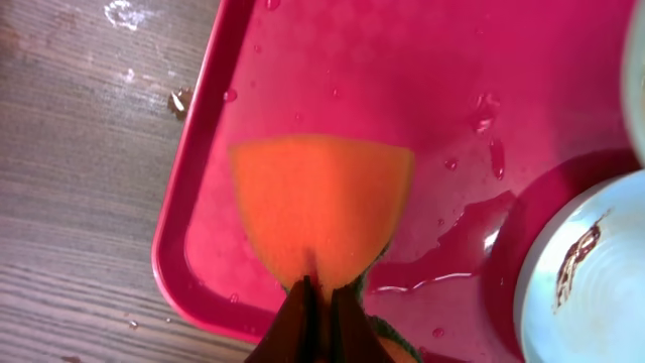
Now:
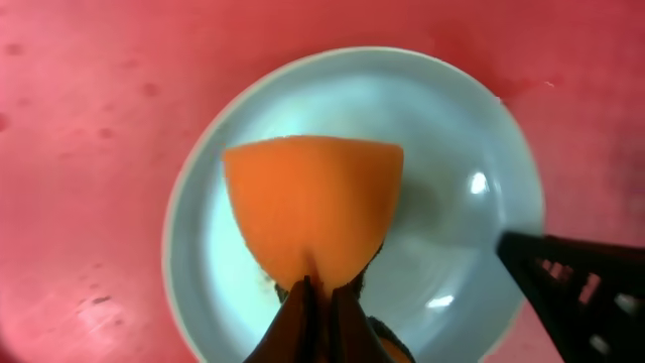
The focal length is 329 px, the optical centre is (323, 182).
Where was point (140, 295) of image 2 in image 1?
hidden
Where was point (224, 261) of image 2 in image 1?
hidden
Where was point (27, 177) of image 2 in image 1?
[239, 139]
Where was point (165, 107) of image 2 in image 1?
[345, 108]
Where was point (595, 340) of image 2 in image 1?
out of view
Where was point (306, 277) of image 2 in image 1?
on the gripper
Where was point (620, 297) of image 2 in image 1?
out of view
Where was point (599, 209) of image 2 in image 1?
out of view
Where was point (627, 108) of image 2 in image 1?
out of view
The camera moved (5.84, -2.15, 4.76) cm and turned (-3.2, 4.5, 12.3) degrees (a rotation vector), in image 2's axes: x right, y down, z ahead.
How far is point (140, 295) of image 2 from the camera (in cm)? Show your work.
In image 1: hidden, so can't triangulate
Depth by eye ≈ 15.9 cm
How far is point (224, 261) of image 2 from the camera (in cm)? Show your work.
In image 1: hidden, so can't triangulate
Depth by eye ≈ 16.2 cm
